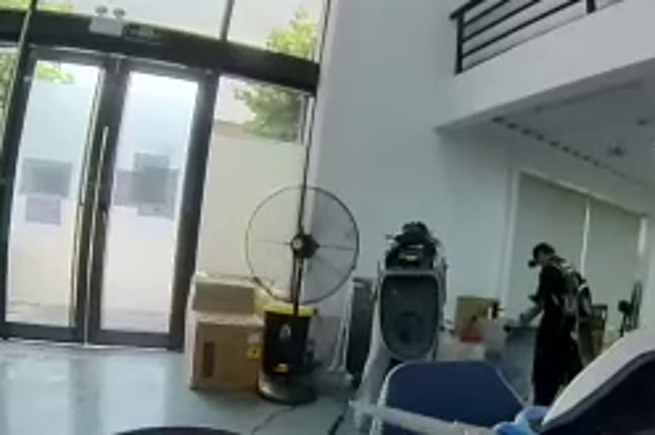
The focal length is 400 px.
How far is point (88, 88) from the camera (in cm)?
307.2
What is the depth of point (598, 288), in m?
5.494
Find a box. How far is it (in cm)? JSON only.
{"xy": [223, 344], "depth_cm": 275.7}
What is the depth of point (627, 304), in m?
5.084
